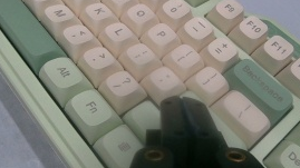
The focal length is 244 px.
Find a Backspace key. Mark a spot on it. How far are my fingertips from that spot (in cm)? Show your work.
Where the fingertips would meet: at (178, 125), depth ≈ 11.2 cm
Backspace key: at (262, 90), depth ≈ 12.3 cm
Forward = object depth − fingertip depth = 12.3 − 11.2 = 1.1 cm
Right of the fingertips ≈ 4.3 cm
Down from the fingertips ≈ -1.7 cm
Total distance = √(forward² + right² + down²) = √(1.1² + 4.3² + (-1.7)²) = 4.8 cm
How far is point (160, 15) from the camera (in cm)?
14.3
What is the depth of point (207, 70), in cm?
12.7
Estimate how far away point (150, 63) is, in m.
0.12
